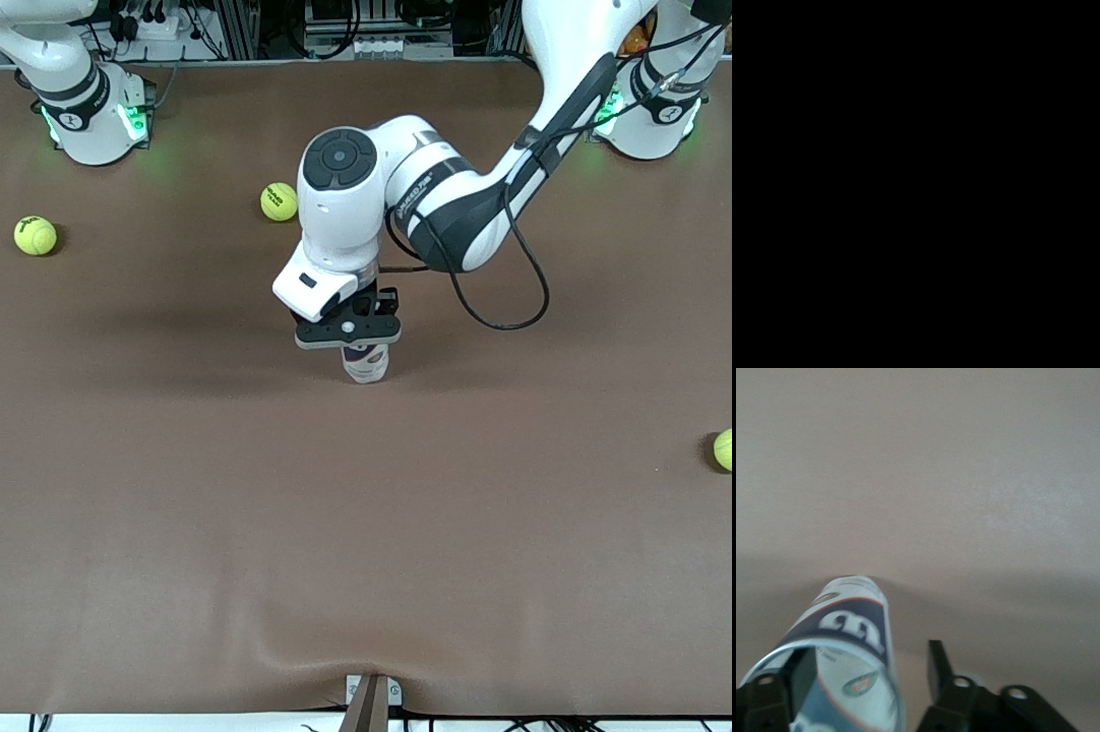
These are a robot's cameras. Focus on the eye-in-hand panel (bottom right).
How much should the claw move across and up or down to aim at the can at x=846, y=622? Slide 0.5 inches to the left and 1.0 inches up.
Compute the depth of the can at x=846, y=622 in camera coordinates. The depth is 6.3 inches.
